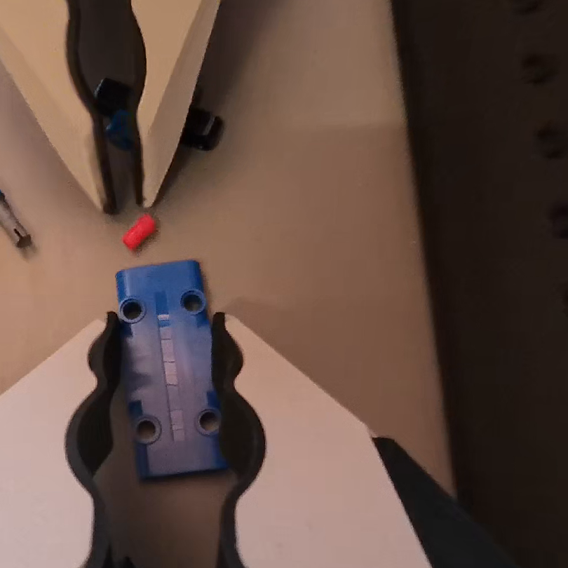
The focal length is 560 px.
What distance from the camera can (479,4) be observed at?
0.181m

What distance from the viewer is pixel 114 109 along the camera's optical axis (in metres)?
0.169

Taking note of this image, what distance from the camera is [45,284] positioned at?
150mm

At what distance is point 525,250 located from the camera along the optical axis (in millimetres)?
154

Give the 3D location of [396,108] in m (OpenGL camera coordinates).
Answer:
(0.029, 0.048, -0.189)

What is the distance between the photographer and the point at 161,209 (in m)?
0.165

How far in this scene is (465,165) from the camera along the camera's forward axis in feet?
0.547

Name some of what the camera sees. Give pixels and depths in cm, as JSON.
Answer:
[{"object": "flat blue plate", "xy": [170, 369], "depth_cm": 14.0}]

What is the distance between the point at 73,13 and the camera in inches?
5.10

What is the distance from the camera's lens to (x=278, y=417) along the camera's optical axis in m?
0.097
